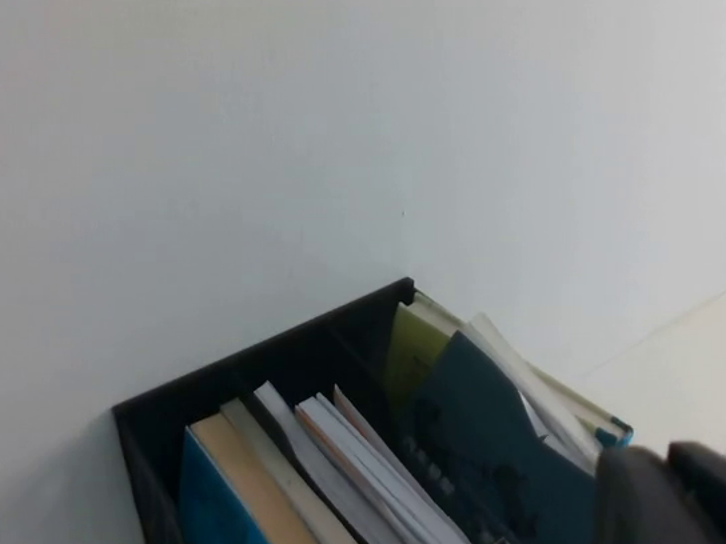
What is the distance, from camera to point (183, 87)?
40.8cm

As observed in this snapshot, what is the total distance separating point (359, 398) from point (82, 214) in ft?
0.801

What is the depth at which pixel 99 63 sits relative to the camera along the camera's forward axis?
14.75 inches

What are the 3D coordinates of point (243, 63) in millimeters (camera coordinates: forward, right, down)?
(422, -62, -109)

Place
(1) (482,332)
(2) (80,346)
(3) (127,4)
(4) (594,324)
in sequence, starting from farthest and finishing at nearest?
(4) (594,324) → (1) (482,332) → (2) (80,346) → (3) (127,4)

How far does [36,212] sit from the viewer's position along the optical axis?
1.302 ft

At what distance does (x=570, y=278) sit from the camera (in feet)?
2.565

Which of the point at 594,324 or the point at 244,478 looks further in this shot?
the point at 594,324

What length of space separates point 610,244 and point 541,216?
0.467ft

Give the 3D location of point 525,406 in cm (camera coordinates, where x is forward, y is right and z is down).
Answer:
(53.0, 10.6, 8.8)

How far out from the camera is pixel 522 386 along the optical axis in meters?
0.542

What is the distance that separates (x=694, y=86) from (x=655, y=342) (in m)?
0.404

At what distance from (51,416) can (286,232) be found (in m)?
0.181

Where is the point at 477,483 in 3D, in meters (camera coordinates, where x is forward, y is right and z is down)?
(0.555, 0.078, 0.146)

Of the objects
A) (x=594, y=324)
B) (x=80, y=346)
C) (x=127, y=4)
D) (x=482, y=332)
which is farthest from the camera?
(x=594, y=324)

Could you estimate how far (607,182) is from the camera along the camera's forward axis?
2.364ft

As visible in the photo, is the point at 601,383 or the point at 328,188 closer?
the point at 328,188

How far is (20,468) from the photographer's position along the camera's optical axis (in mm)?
491

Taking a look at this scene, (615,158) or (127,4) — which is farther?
(615,158)

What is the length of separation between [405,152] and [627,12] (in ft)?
0.666

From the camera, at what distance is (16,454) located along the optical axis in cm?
48.1

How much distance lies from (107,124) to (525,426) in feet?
1.042

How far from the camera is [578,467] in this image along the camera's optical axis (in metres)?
0.498
